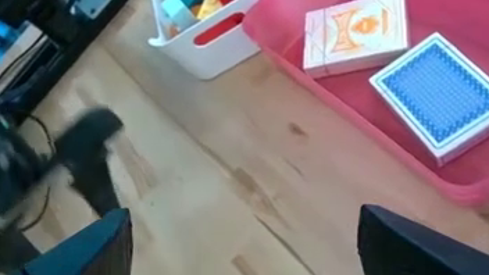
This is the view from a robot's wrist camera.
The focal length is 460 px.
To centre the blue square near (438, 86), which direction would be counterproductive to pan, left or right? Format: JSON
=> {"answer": "left"}
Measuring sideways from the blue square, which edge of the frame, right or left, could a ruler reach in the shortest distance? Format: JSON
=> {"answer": "right"}
